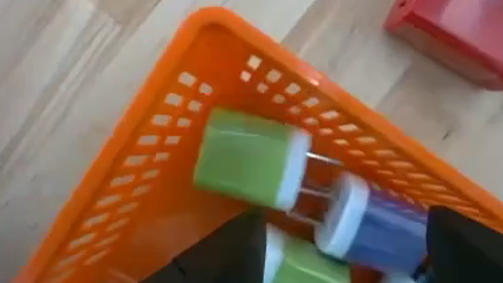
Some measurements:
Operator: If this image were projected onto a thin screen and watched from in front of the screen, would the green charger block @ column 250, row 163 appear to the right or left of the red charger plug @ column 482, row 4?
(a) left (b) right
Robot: (a)
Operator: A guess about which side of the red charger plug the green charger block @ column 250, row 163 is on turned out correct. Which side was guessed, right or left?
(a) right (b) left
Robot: (b)
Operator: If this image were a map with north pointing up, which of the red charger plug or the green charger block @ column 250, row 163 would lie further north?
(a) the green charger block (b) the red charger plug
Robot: (b)
